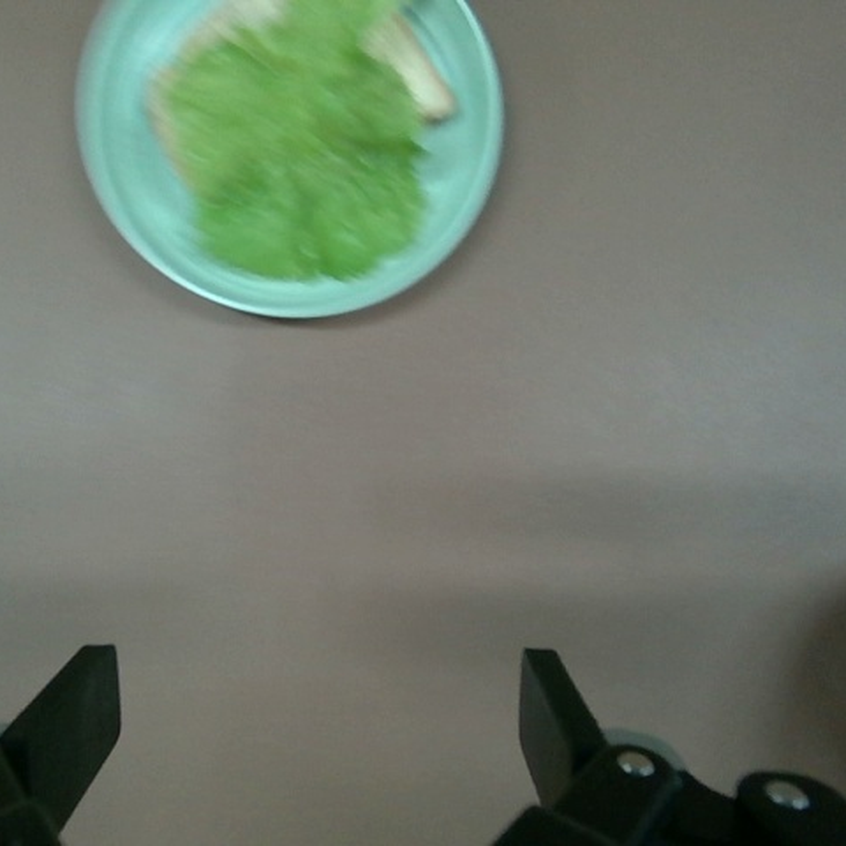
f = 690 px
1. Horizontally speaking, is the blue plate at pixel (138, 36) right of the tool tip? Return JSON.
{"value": false}
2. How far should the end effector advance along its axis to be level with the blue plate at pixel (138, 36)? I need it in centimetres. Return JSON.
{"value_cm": 19.1}
